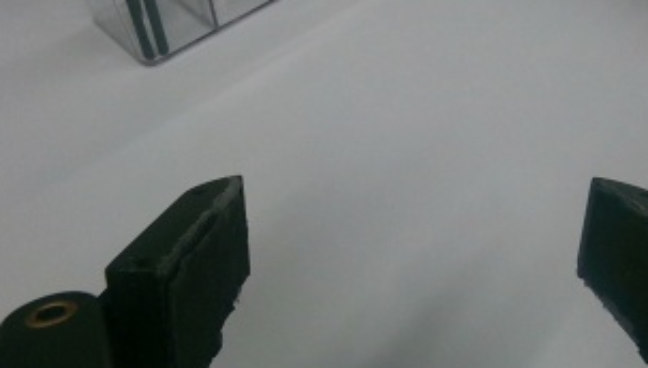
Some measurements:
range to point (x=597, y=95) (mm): 229
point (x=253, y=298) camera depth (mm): 177
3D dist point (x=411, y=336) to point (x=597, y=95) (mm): 164
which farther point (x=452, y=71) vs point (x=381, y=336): point (x=452, y=71)
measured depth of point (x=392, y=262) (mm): 183
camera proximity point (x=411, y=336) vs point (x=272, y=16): point (x=411, y=336)
